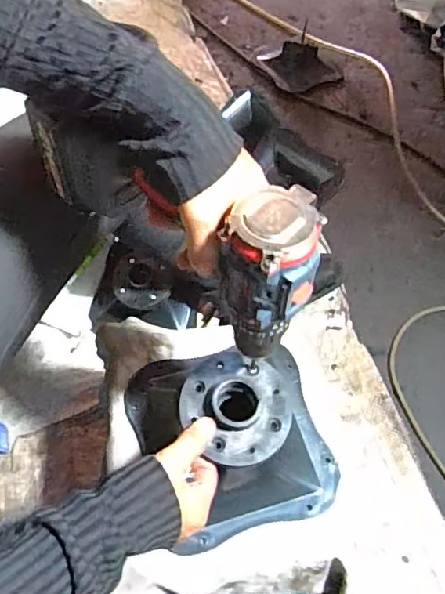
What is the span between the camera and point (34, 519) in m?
0.356

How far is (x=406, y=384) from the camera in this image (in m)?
0.871

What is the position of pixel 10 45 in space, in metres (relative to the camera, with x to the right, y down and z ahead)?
(-0.126, -0.149, 0.292)

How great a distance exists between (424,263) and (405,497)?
1.425 feet

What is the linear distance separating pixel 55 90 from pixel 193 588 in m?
0.426

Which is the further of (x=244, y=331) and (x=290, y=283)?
(x=244, y=331)

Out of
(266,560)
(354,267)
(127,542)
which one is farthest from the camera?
(354,267)

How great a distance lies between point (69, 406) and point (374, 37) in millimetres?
1234

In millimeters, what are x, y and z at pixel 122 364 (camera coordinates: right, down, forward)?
(-110, 73, 569)

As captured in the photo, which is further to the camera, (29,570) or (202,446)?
(202,446)

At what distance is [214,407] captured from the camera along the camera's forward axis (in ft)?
1.476

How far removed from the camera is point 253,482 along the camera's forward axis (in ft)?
1.662

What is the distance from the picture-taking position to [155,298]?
0.806 meters

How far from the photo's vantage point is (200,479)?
42.9cm

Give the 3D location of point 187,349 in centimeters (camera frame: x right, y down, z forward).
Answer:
(-4.0, 5.8, 58.2)

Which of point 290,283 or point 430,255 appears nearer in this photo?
point 290,283

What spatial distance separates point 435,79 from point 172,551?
1224mm

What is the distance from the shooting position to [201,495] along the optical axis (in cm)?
41.9

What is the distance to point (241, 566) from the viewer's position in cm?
47.6

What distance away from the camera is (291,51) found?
4.065 ft

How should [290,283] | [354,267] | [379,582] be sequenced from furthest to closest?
[354,267] → [379,582] → [290,283]

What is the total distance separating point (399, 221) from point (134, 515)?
85.9 centimetres

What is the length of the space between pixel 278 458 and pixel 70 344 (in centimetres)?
44.7
